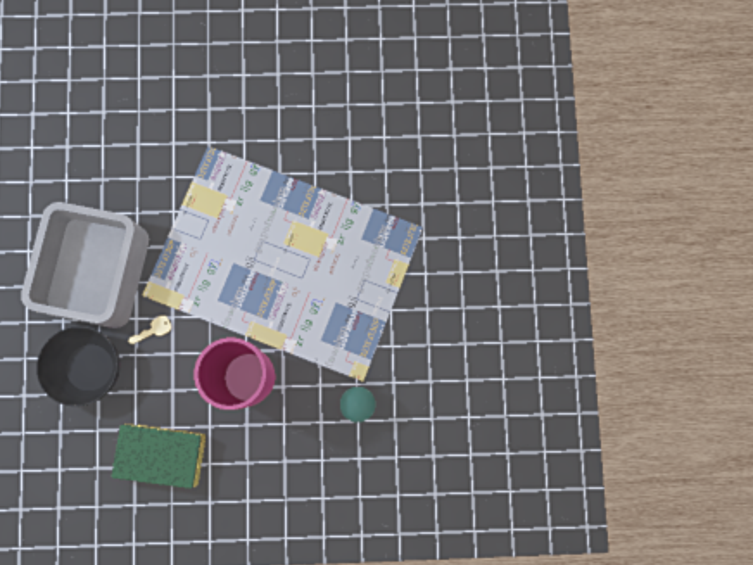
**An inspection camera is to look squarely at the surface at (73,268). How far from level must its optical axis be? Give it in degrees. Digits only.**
90

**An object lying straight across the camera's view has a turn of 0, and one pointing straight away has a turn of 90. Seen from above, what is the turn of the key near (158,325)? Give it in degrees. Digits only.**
27

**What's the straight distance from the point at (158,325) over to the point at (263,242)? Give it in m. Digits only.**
0.166

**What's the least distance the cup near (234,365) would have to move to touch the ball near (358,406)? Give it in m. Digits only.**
0.082

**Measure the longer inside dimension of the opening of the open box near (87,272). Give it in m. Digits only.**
0.115

